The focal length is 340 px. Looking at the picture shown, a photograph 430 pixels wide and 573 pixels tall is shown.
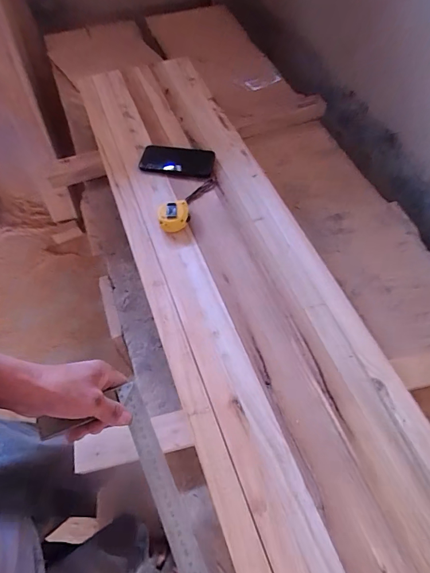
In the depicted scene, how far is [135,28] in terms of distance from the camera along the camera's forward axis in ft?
4.658

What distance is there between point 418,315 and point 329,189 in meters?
0.367

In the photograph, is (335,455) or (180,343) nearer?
(335,455)

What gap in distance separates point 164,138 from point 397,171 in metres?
0.603

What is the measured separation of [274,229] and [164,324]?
0.277 meters

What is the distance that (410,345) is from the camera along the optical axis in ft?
2.031

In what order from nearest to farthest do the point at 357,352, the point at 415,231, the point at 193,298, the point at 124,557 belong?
the point at 357,352 → the point at 193,298 → the point at 124,557 → the point at 415,231

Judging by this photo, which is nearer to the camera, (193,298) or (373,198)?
(193,298)

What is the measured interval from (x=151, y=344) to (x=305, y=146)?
67.3cm

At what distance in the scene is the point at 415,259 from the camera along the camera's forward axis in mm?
725

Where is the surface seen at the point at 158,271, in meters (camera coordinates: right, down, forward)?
(-0.101, -0.027, 0.610)

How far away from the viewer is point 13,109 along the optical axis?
1.449 meters

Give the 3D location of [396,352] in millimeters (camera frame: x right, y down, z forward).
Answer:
(323, 118, 605)

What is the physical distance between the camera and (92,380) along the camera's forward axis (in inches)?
15.57

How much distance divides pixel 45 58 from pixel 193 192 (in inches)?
46.78

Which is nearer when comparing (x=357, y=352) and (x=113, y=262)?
(x=357, y=352)

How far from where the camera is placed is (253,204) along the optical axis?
2.235 feet

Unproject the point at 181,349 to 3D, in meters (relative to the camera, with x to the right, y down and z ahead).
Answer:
(-0.052, 0.099, 0.532)

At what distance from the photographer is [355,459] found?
17.64 inches

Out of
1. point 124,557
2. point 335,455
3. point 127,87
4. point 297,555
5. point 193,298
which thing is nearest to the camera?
point 297,555

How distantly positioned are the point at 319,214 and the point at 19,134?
1402 mm

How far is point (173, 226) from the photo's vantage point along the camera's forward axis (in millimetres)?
633

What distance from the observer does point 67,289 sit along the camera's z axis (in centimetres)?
156.0
